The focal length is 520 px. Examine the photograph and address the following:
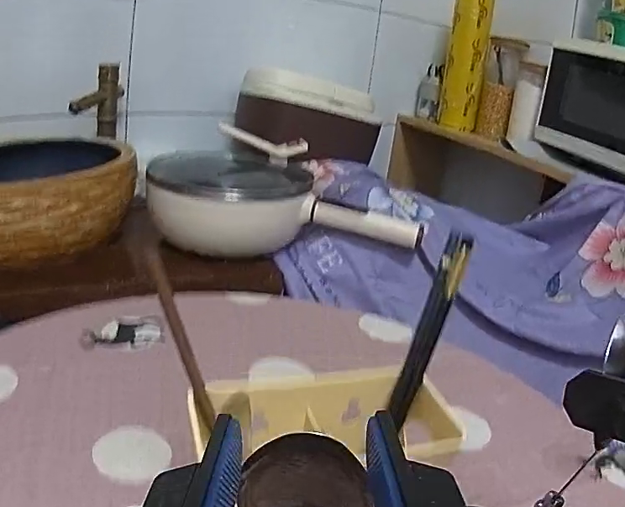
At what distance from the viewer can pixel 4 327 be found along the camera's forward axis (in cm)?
64.8

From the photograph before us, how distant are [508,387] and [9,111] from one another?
1.05 metres

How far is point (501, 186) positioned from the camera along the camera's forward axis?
1226mm

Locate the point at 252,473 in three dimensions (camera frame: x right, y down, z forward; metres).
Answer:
(-0.015, 0.055, 0.120)

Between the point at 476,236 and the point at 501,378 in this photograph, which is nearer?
the point at 501,378

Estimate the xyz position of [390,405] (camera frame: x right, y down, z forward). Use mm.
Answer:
(48, 93, 303)

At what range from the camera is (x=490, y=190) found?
126.7cm

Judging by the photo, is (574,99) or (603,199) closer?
(603,199)

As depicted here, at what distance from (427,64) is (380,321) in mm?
903

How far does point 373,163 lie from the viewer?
1369mm

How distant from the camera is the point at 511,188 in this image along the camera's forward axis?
119.5 centimetres

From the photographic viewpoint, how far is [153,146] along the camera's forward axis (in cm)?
109.7

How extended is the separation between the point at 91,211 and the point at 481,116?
0.92 meters

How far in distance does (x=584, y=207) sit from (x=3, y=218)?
91.4 cm

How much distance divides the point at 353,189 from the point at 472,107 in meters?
0.51

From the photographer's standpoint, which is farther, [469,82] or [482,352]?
[469,82]

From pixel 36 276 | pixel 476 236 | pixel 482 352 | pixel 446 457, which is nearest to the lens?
pixel 446 457

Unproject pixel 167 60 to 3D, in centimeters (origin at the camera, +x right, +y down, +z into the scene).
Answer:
(-31.1, -42.3, 103.7)

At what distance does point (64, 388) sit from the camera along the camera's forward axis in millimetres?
471

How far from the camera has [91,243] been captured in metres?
0.75

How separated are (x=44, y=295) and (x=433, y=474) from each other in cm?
68.2

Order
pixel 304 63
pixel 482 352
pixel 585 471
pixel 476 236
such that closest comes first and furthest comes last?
pixel 585 471 < pixel 482 352 < pixel 476 236 < pixel 304 63

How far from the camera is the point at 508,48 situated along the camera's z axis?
111.6 cm
